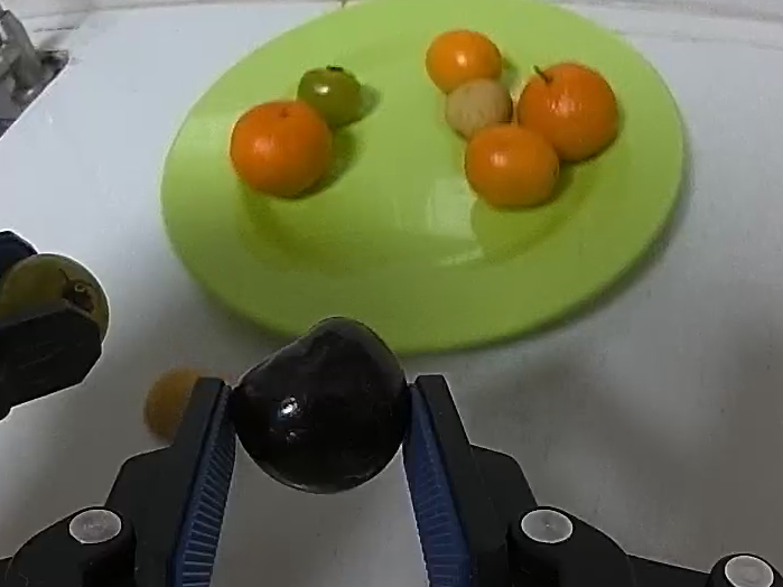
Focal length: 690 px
Query: 6 centimeters wide hole, the dark fruit at (317, 412) pass or not
(Y/N)
Result: Y
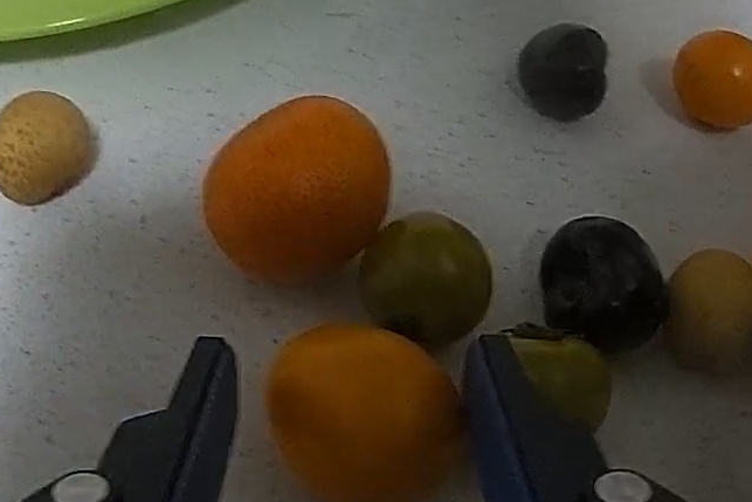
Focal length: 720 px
Query: 2 centimeters wide hole, the orange at (296, 196) pass or not
(Y/N)
Result: N
